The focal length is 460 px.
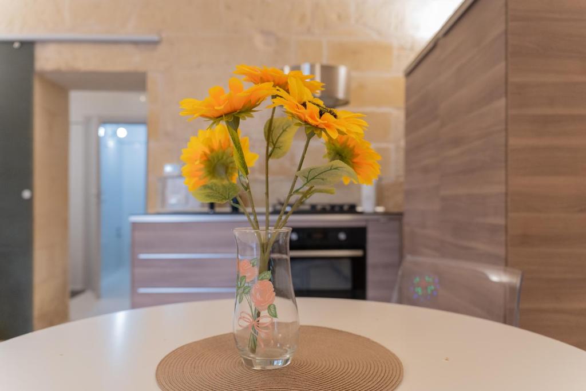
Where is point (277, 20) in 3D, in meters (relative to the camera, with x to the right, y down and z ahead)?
(-0.11, -1.28, 3.37)

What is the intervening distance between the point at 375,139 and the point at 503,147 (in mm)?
1881

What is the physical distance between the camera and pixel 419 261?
1.33 metres

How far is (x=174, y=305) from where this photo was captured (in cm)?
106

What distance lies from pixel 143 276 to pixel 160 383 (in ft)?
7.67

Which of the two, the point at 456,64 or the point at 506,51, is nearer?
the point at 506,51

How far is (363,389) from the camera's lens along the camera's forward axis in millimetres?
590

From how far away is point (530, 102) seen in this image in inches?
59.2

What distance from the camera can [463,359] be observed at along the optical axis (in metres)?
0.70

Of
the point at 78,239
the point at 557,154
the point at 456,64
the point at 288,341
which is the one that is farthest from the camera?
the point at 78,239

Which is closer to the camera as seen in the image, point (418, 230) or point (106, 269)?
point (418, 230)

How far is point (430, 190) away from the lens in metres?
2.38

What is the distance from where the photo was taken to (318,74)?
2.99 meters

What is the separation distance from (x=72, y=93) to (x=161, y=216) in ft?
8.59

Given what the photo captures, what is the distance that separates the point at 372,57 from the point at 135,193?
3.74 m

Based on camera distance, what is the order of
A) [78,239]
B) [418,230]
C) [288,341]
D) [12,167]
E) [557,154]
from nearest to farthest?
1. [288,341]
2. [557,154]
3. [418,230]
4. [12,167]
5. [78,239]

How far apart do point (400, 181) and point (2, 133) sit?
2.87m

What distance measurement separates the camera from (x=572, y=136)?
4.88ft

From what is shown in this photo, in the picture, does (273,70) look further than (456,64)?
No

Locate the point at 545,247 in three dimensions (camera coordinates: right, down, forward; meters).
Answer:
(0.82, 0.17, 1.50)

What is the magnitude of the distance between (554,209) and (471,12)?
0.85 m

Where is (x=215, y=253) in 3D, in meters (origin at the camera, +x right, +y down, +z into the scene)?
(-0.48, 0.36, 2.84)

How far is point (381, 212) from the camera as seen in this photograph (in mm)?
2982
